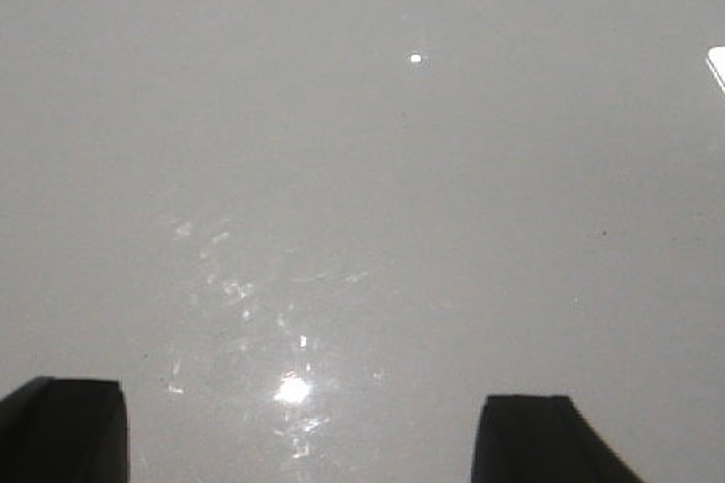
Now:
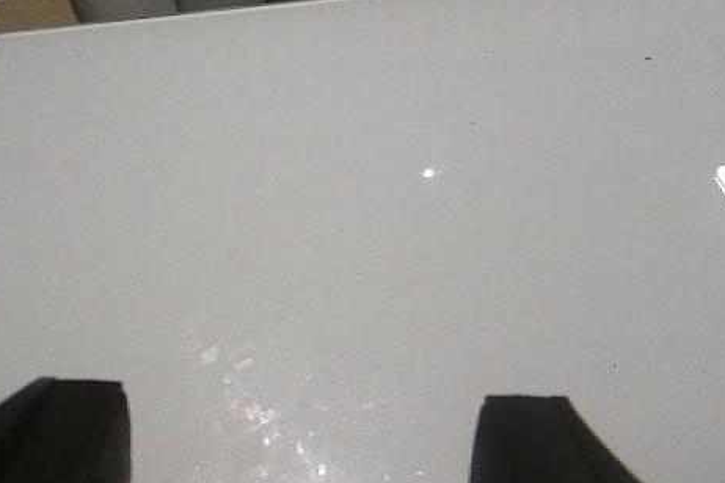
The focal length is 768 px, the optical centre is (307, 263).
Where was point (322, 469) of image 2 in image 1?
[304, 341]
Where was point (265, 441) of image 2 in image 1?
[245, 314]
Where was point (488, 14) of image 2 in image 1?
out of view
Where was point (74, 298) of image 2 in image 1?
[40, 172]
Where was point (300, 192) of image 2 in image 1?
[278, 58]
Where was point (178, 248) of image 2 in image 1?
[149, 119]
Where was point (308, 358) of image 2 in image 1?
[288, 231]
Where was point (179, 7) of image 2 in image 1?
out of view
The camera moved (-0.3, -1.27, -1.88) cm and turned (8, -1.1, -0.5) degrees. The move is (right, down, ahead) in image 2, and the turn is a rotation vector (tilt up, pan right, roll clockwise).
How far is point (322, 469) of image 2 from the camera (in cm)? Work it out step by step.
Match in image 1: (304, 341)
Lens distortion: small
With the camera's turn undone = (304, 341) rotated by (-8, 1.1, 0.5) degrees = (318, 452)
Parallax in y = 452 − 469 = -17 px
Pixels from centre = 452 − 263 = 189 px
Depth = (focal length × move down − pixels from centre × move ahead) / parallax = (768 × (-1.27) − 189 × (-1.88)) / (-17) = (-975.36 − (-355.32)) / (-17) = -620.04 / (-17) = 36.5 cm
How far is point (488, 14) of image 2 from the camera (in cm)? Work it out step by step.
Match in image 1: out of view, so can't triangulate
Depth by eye ≈ 70.8 cm
